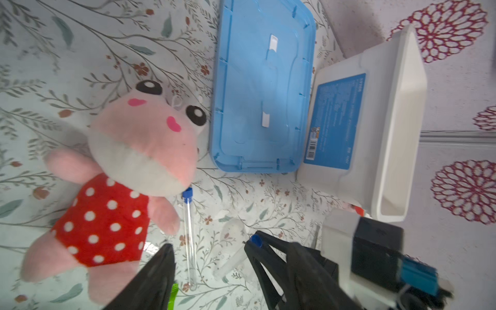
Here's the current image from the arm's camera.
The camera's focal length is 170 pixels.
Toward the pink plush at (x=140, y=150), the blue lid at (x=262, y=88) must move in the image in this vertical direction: down.
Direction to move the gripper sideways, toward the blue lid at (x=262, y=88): right.
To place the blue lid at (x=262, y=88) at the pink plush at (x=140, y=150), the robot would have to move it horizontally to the left in the image.
